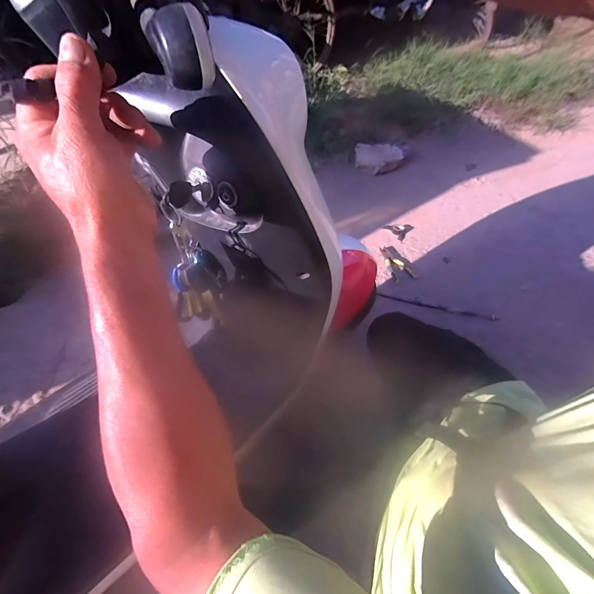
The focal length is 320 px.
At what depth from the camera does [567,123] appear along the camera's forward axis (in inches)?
76.77

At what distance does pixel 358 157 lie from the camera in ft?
5.28

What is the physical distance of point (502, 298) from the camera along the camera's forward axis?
3.707 ft

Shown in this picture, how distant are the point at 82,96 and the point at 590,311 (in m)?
1.40

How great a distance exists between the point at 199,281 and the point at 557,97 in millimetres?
2595

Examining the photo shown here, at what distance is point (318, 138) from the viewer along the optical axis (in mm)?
1702

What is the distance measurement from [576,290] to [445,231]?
504 millimetres

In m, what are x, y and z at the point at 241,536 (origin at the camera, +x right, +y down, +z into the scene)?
(-0.039, 0.170, 0.227)

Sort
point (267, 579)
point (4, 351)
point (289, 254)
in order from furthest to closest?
point (4, 351)
point (289, 254)
point (267, 579)

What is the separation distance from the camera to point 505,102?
1.92 metres

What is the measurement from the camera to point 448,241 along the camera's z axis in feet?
4.37

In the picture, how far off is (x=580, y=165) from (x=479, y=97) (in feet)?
2.35

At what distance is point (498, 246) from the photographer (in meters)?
1.31

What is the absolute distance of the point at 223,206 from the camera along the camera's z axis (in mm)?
368

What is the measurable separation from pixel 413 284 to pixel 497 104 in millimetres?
1563

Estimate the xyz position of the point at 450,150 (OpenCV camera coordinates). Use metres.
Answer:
(0.845, -0.808, 1.769)

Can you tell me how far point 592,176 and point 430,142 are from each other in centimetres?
80.9

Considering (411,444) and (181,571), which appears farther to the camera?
(411,444)

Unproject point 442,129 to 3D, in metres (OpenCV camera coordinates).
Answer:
(0.833, -0.955, 1.831)

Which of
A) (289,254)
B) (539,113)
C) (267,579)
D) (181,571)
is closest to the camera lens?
(267,579)

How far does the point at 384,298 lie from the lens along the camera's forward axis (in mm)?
1173

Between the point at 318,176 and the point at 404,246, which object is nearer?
the point at 404,246
